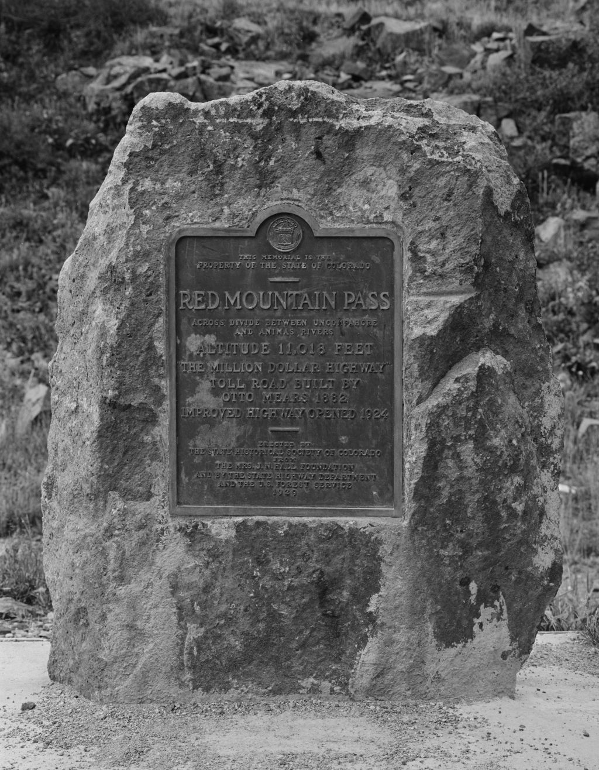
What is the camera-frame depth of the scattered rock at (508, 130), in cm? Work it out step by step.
Edges: (508, 117), (508, 140)
Physical size parallel to the image plane ≈ 28.0 cm
Apparent size = 140 − 117 = 23 px
Focal length ≈ 960 px
Depth = focal length × physical size ÷ apparent size = 960 × 28.0 ÷ 23 = 1168.7 cm
